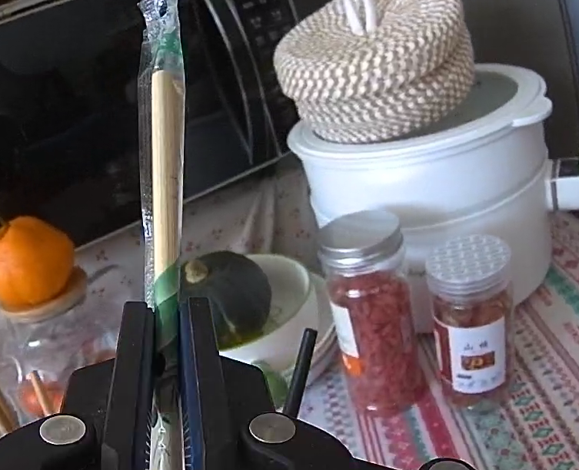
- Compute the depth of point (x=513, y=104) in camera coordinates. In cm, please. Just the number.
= 40.6
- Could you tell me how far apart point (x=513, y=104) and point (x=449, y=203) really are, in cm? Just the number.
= 9.3
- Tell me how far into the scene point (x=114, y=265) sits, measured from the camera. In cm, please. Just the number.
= 55.4
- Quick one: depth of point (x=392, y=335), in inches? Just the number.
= 15.2
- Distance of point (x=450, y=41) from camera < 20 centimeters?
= No.
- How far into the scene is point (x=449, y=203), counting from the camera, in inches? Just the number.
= 16.0
